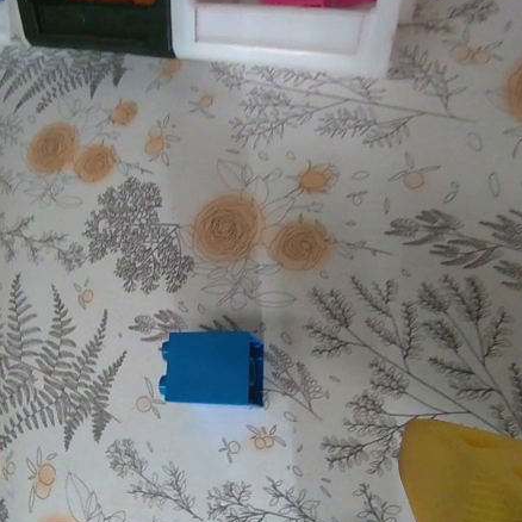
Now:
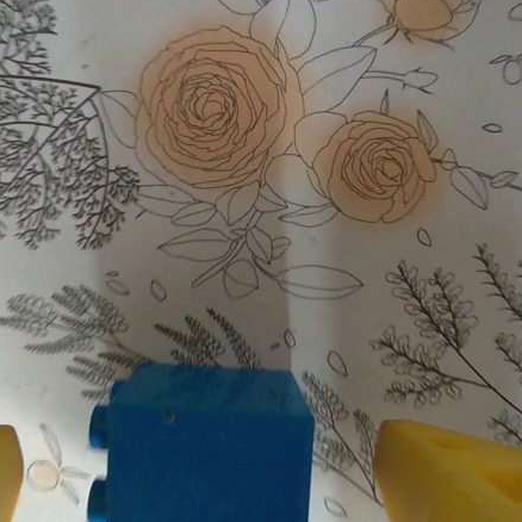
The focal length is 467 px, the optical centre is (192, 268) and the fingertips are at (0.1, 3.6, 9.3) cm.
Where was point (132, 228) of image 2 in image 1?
[190, 281]
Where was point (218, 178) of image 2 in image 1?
[228, 257]
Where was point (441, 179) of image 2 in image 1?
[329, 248]
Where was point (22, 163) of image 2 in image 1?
[145, 258]
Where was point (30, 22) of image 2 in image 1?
[152, 203]
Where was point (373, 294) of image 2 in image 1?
[301, 303]
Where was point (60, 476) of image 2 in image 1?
[152, 403]
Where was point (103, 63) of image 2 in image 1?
[179, 215]
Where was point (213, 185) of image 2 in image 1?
[226, 260]
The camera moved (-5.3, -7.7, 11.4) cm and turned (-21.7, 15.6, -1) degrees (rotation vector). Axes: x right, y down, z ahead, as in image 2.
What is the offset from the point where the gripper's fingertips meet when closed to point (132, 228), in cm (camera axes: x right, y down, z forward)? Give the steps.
In image 1: (190, 281)
Lens distortion: small
Corrected for the turn = (190, 281) rotated by (21.7, -15.6, 1) degrees = (55, 91)
Shift in y = 91 - 228 = -137 px
Pixels from centre = 91 - 268 = -177 px
Depth = (focal length * move down - pixels from centre * move ahead) / shift = (467 * (-7.7) - (-177) * 11.4) / (-137) = (-3595.9 - (-2017.8)) / (-137) = -1578.1 / (-137) = 11.5 cm
Right of the camera = (x - centre x) * depth / focal length = (132 - 192) * 11.5 / 467 = -1.5 cm
Down from the camera = (y - centre y) * depth / focal length = (228 - 268) * 11.5 / 467 = -1.0 cm
Offset = (right, down, depth) - fingertips = (-1.5, -1.0, 11.5) - (0.1, 3.6, 9.3) = (-1.6, -4.6, 2.2) cm
Is that point where the fingertips would close? no
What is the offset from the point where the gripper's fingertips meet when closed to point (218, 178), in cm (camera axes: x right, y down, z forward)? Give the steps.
In image 1: (228, 257)
Lens distortion: small
Corrected for the turn = (228, 257) rotated by (21.7, -15.6, 1) degrees = (97, 66)
Shift in x = 97 - 218 = -121 px
Pixels from centre = 97 - 192 = -95 px
Depth = (focal length * move right - pixels from centre * move ahead) / shift = (467 * (-5.3) - (-95) * 11.4) / (-121) = (-2475.1 - (-1083)) / (-121) = -1392.1 / (-121) = 11.5 cm
Right of the camera = (x - centre x) * depth / focal length = (218 - 192) * 11.5 / 467 = 0.6 cm
Down from the camera = (y - centre y) * depth / focal length = (178 - 268) * 11.5 / 467 = -2.2 cm
Offset = (right, down, depth) - fingertips = (0.6, -2.2, 11.5) - (0.1, 3.6, 9.3) = (0.5, -5.8, 2.2) cm
Is that point where the fingertips would close? no
